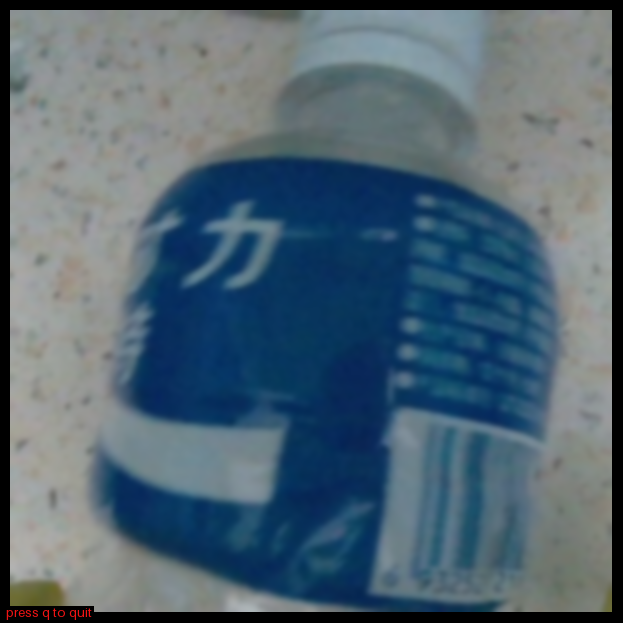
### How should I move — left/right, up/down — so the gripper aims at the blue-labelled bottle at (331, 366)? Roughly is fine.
Left: 0 cm, up: 5 cm.

